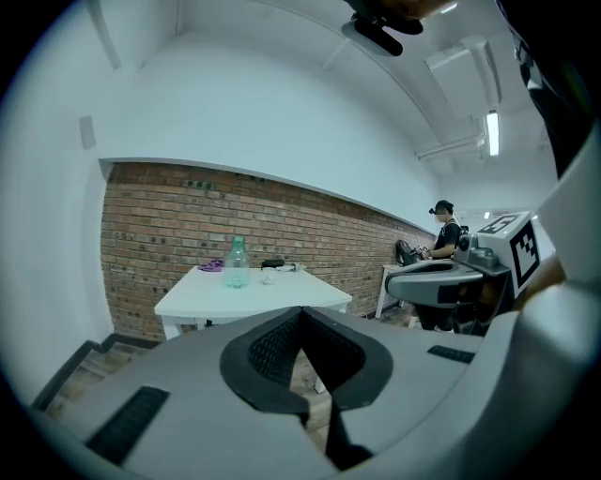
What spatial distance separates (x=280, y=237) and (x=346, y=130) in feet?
4.180

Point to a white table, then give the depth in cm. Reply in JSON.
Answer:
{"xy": [254, 299], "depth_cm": 54.3}

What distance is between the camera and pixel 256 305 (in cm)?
50.2

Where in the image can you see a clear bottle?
[236,263]

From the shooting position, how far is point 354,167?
49.47 inches

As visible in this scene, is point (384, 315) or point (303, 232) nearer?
point (303, 232)

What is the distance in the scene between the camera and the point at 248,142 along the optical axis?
0.826 meters

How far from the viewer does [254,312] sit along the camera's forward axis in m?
0.465

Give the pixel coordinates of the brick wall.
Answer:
(161,226)

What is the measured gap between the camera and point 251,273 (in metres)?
0.876

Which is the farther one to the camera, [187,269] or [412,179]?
[412,179]

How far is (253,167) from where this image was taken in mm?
855

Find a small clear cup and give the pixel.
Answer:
(268, 278)

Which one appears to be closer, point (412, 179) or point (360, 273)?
point (360, 273)

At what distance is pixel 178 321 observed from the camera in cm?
35.0

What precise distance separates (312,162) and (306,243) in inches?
26.28

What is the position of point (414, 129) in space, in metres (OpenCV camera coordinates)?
(2.085, -1.986, 1.765)

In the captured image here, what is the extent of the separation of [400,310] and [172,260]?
113.61 inches

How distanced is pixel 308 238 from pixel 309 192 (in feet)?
1.322

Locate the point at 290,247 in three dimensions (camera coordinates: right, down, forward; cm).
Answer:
(-7.2, 6.5, 115.2)

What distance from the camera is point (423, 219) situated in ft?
7.167
